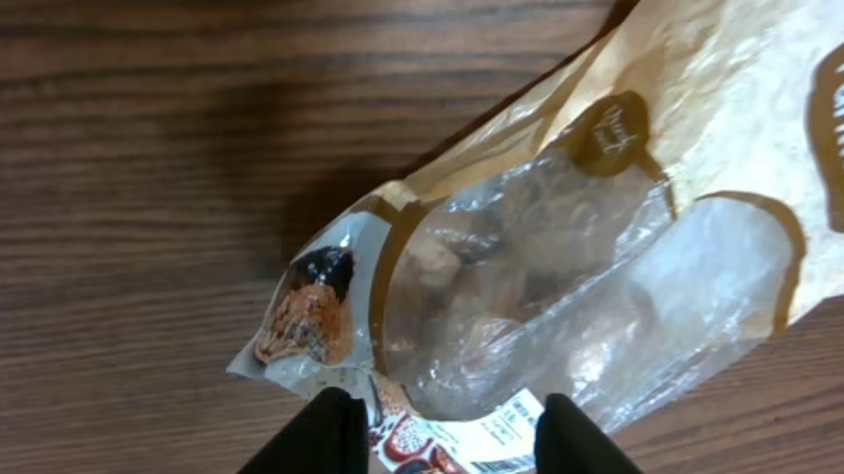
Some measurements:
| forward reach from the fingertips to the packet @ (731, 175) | 6.6 cm |
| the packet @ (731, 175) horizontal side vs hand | Right |
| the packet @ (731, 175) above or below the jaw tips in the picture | Above |
